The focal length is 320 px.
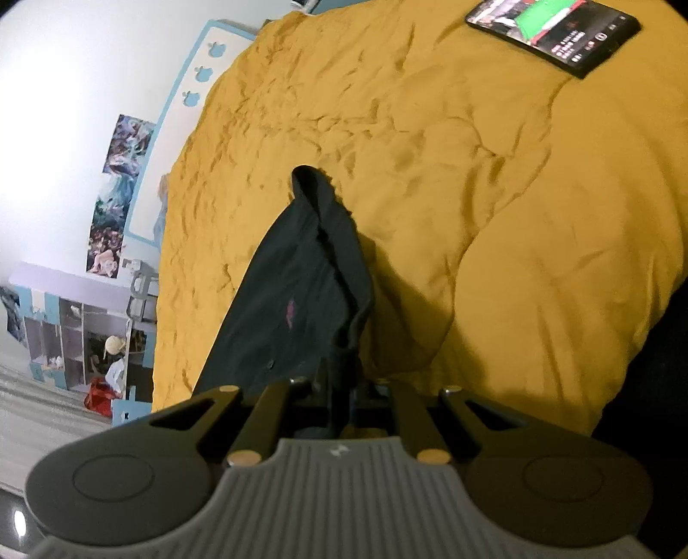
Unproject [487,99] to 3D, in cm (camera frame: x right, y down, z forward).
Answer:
(10.1, -13.3, 18.1)

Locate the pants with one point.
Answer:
(283,301)

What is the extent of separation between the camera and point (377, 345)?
0.20 m

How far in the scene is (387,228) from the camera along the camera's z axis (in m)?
0.23

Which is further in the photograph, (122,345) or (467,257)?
(122,345)

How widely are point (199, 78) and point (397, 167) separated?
181.8 centimetres

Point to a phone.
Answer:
(554, 34)

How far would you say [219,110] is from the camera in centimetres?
120.1

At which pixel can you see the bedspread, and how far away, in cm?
[494, 171], 16.5 cm

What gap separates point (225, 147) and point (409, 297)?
4.030 ft

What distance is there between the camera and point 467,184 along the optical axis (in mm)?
178

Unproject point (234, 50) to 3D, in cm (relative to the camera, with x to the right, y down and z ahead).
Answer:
(-59.8, -132.7, 137.1)

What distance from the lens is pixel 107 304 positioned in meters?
1.91

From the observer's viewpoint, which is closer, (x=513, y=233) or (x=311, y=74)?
(x=513, y=233)

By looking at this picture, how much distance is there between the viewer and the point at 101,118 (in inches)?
53.14

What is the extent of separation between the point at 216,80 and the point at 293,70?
113.1 centimetres

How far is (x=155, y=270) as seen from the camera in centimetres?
202.9

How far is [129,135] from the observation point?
1.50m

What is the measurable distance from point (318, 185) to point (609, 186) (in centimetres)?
29.0

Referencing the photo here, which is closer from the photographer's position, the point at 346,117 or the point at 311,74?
the point at 346,117
